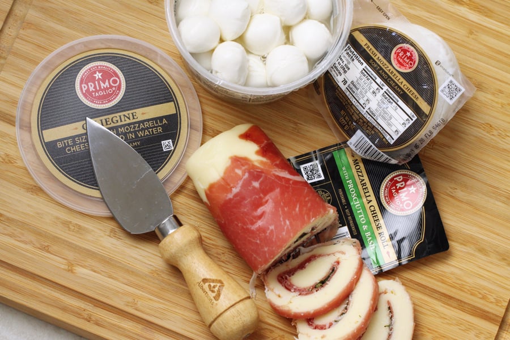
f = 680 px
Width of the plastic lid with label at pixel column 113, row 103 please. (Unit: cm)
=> 11.8
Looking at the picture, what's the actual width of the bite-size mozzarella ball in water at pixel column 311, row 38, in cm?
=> 2.5
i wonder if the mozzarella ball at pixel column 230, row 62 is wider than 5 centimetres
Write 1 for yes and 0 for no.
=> 0
